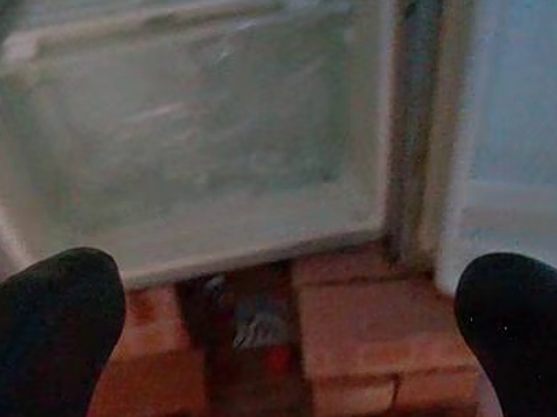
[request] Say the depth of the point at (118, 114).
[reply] 0.607 meters
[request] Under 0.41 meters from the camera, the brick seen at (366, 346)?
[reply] no
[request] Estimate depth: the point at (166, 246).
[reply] 0.635 meters
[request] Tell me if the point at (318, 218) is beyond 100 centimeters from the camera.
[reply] no
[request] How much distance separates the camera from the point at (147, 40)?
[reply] 0.540 meters
